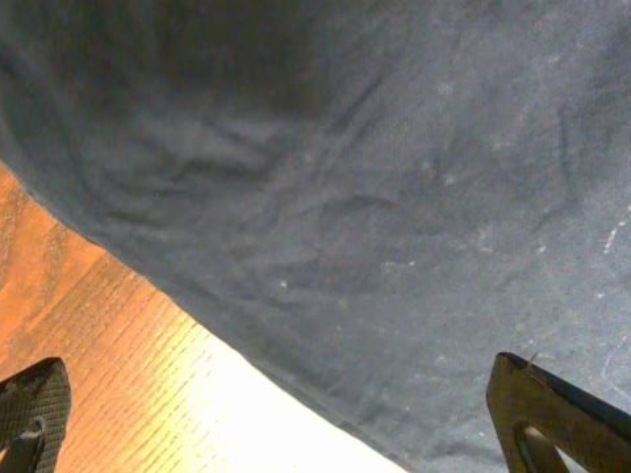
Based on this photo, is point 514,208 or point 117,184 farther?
point 514,208

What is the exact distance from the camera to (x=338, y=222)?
187 mm

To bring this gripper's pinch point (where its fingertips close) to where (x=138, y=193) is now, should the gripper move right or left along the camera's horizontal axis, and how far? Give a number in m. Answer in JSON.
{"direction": "left", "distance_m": 0.066}

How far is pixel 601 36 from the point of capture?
0.178 metres

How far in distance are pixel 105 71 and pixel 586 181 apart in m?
0.206

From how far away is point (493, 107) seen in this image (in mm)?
181

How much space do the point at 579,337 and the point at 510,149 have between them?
0.097 metres

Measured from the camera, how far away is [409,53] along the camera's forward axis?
0.172 meters

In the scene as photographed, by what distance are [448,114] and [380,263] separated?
0.068 meters

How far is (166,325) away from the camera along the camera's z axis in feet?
0.627

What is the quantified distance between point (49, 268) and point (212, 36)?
122 mm

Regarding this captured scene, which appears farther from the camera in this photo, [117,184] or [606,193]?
[606,193]

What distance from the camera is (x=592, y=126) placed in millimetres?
187

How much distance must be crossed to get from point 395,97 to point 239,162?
6.8cm

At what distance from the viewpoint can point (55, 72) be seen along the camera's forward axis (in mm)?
159

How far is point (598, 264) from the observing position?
203mm

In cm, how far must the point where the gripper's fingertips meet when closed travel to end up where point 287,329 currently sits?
10.2

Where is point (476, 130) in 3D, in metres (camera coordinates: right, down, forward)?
(0.066, -0.044, 0.183)

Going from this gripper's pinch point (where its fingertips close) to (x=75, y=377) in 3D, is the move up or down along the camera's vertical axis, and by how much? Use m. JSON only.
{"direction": "down", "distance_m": 0.033}

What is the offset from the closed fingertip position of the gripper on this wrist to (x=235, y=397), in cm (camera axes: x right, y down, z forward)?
(-2.9, 4.3, 10.9)

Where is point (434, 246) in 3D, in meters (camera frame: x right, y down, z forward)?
(0.052, 0.004, 0.194)

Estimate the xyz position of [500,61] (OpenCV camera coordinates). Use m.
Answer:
(0.073, -0.070, 0.177)

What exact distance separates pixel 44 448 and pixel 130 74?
5.34 inches

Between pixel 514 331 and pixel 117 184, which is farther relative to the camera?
pixel 514 331

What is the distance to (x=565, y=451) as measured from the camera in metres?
0.071
